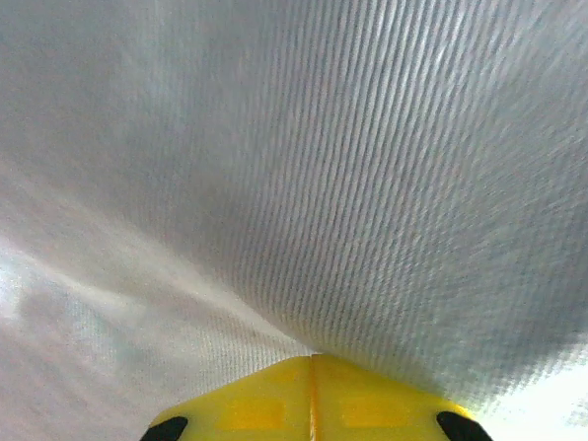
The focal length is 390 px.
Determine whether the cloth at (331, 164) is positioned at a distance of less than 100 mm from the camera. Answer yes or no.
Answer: Yes.
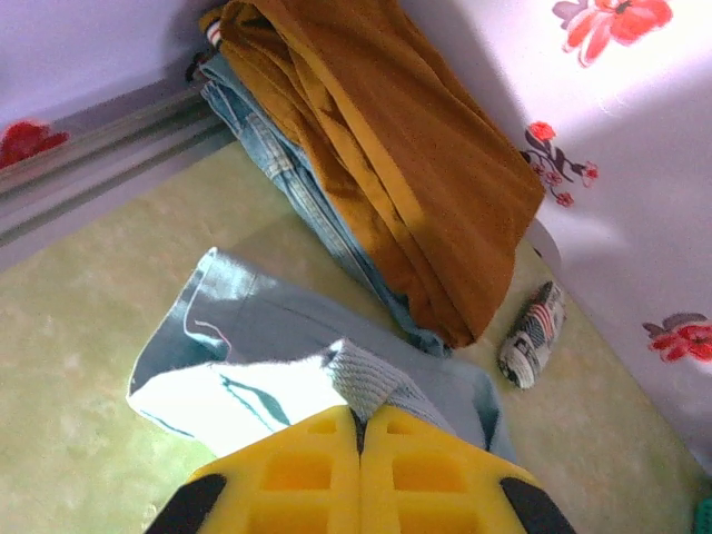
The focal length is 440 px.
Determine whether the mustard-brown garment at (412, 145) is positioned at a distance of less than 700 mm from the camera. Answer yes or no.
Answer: Yes.
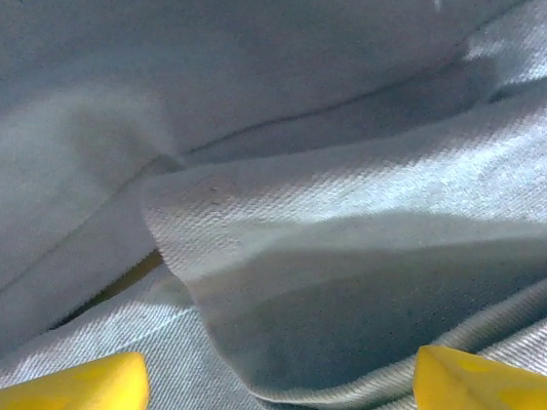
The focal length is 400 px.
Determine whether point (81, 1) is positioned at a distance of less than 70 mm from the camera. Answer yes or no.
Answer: No.
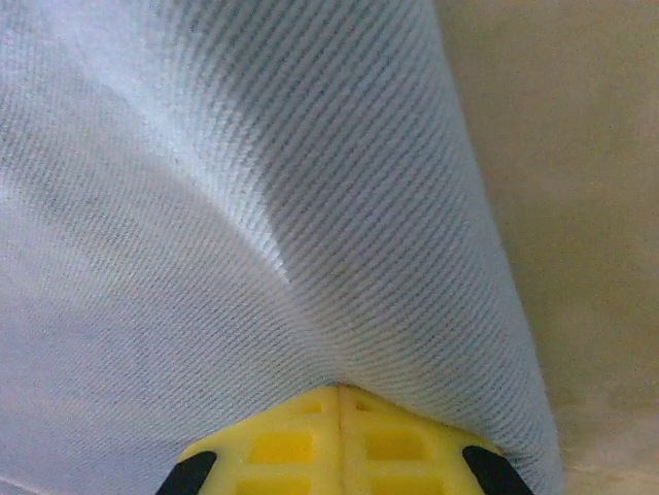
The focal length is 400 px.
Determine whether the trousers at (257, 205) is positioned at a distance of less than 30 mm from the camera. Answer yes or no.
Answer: No.
